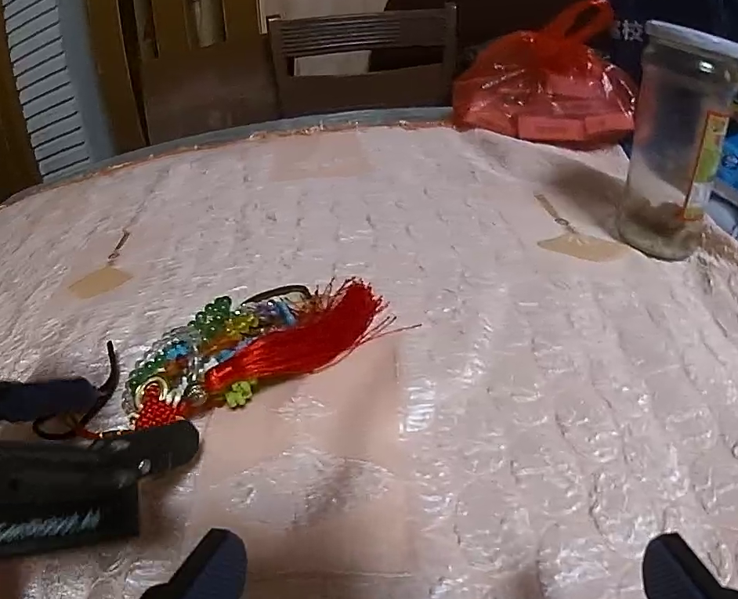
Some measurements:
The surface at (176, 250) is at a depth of 38 centimetres.
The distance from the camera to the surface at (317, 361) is 24 centimetres.
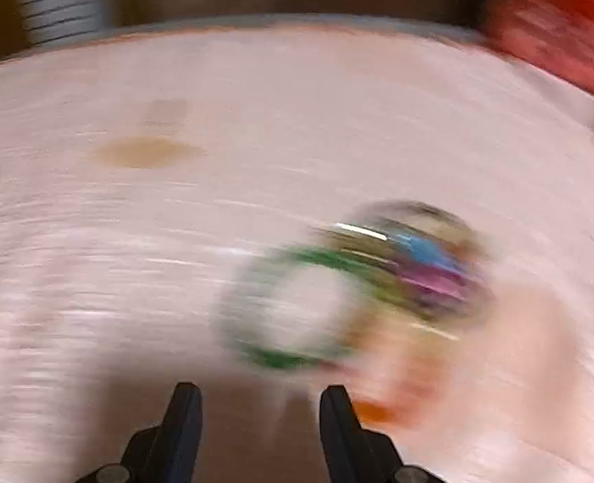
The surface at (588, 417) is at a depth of 13 centimetres.
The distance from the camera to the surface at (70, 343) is 16 centimetres.
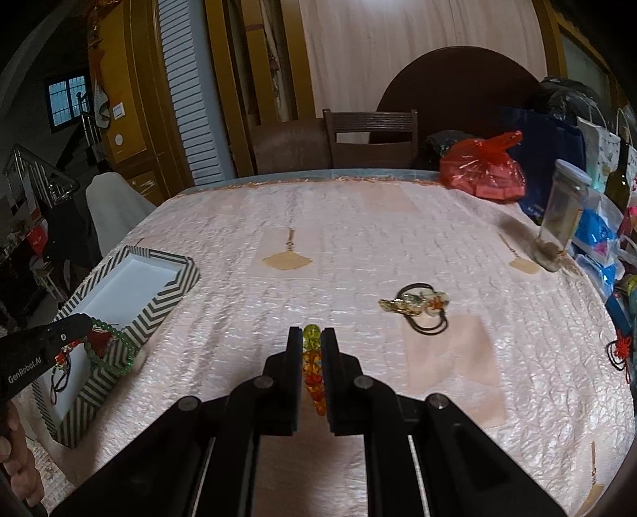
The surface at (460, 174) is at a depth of 46 centimetres.
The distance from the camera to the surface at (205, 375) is 22 centimetres.
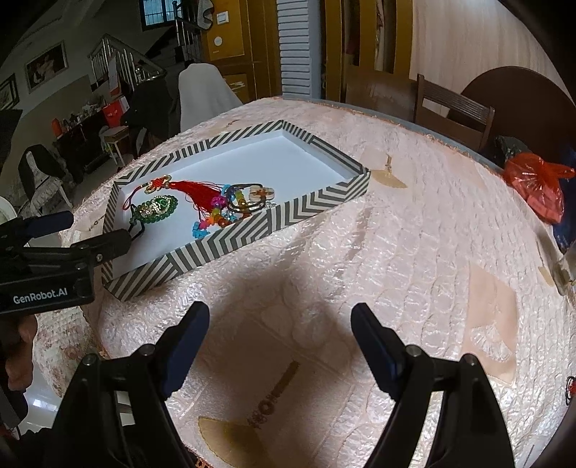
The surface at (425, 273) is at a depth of 20 centimetres.
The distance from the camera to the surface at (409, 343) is 15 centimetres.
